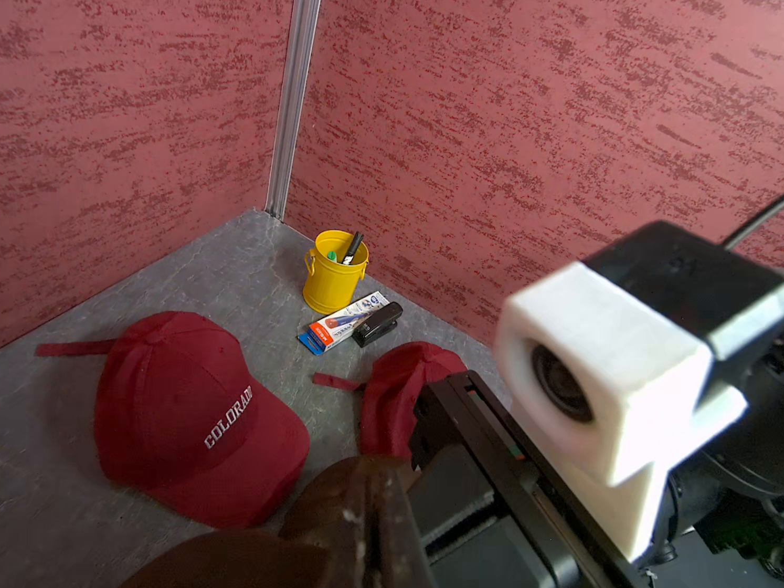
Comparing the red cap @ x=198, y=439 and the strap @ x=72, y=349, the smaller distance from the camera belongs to the red cap.
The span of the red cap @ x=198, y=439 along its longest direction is 244 millimetres.
